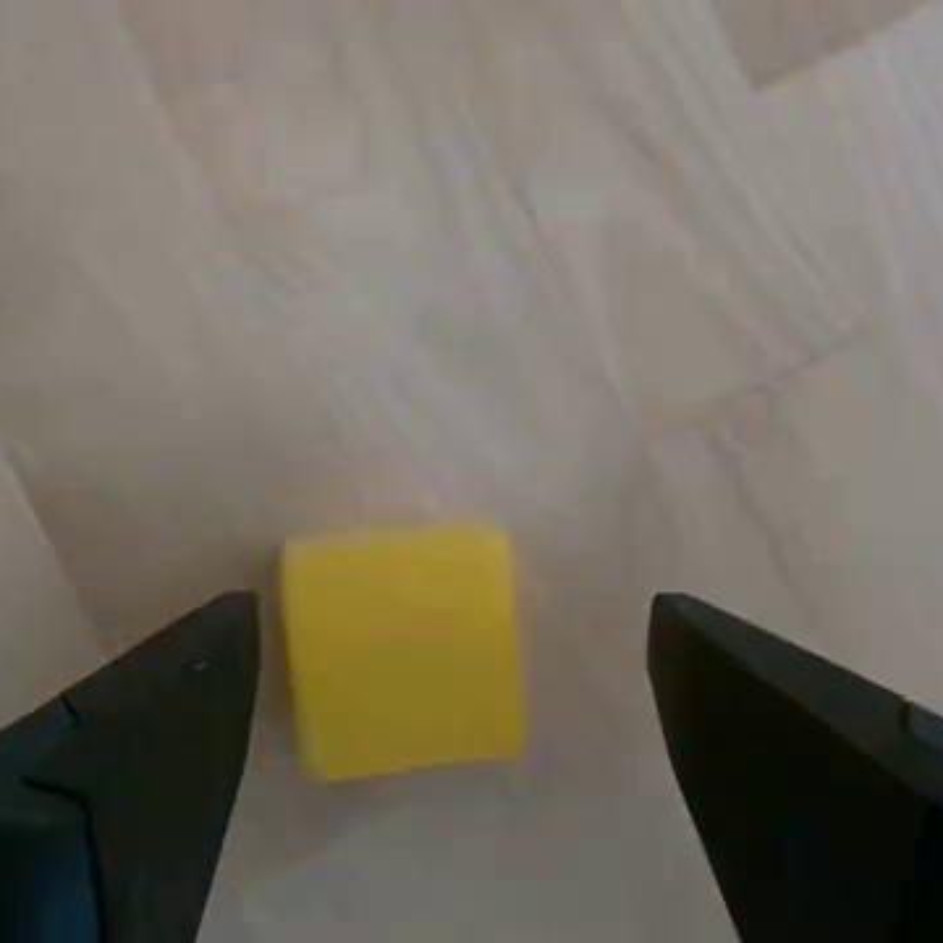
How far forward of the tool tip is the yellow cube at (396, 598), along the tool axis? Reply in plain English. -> The gripper's remaining advance to be level with the yellow cube at (396, 598) is 1.1cm.
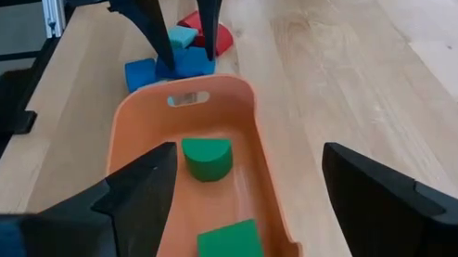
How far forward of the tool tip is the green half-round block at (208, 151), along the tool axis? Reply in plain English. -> The gripper's remaining advance to be level with the green half-round block at (208, 151) is 9.9cm.
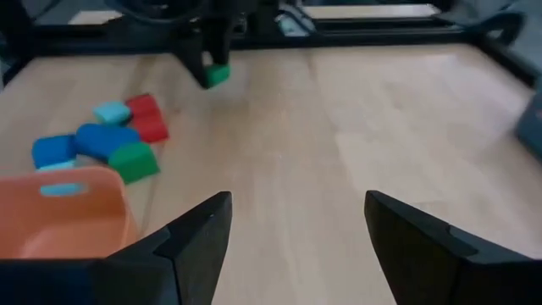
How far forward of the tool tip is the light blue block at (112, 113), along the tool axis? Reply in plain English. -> The gripper's remaining advance to be level with the light blue block at (112, 113) is 20.3cm.
